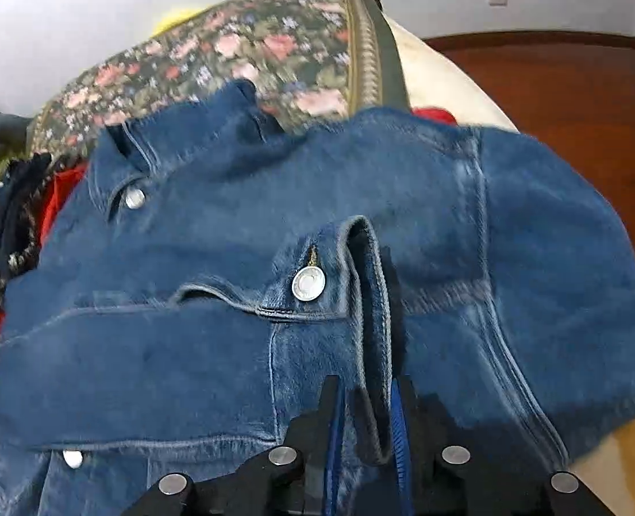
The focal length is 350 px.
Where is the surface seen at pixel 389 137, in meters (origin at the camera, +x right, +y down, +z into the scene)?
(0.045, -0.080, 0.219)

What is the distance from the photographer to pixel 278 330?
0.525ft

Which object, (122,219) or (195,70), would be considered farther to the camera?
(195,70)

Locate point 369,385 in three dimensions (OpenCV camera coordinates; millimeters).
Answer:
(20, 51, 134)

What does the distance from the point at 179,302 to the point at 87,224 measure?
18.9 cm

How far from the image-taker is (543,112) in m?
0.945

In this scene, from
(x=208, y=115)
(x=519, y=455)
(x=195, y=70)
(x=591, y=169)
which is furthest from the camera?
(x=591, y=169)

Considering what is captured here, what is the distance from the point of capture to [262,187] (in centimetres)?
24.1

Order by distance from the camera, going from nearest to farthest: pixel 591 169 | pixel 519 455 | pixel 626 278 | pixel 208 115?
1. pixel 519 455
2. pixel 626 278
3. pixel 208 115
4. pixel 591 169

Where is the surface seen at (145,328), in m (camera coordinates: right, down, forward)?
(-0.102, 0.038, 0.189)

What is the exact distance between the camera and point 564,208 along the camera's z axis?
162 millimetres

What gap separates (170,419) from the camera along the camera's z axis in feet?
0.509

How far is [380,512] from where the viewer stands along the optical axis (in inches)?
4.16

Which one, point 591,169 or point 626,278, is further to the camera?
point 591,169

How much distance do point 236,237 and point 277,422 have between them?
12.0cm

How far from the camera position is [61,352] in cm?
19.1

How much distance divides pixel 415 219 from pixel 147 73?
615mm

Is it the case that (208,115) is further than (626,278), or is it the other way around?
(208,115)

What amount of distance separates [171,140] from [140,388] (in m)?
0.213

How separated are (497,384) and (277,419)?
0.094 metres

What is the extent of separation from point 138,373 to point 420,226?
172 millimetres

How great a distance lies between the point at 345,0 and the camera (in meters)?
0.507

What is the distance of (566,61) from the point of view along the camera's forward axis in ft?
3.521
